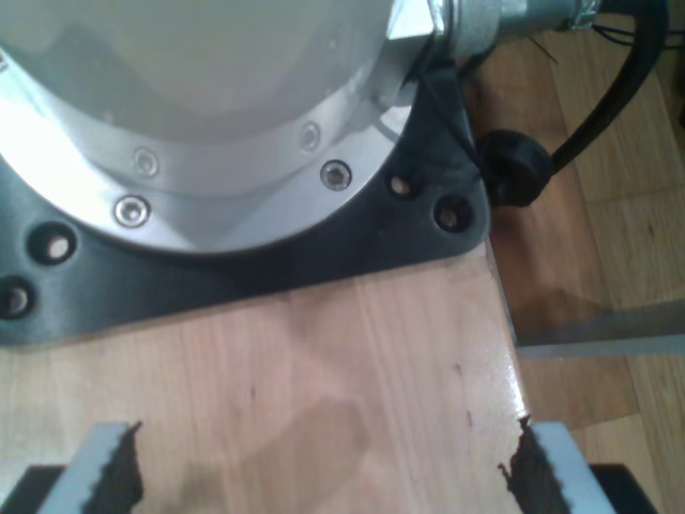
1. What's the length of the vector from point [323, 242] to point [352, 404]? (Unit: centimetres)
Looks like 4.9 cm.
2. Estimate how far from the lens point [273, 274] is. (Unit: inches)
About 6.5 in from the camera.
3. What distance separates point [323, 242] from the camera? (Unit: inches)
Roughly 6.7 in from the viewpoint.
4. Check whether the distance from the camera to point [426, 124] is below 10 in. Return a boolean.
true
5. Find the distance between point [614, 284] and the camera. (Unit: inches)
Estimated at 39.0 in.
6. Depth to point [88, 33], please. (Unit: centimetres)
The camera is 7.1 cm from point [88, 33].
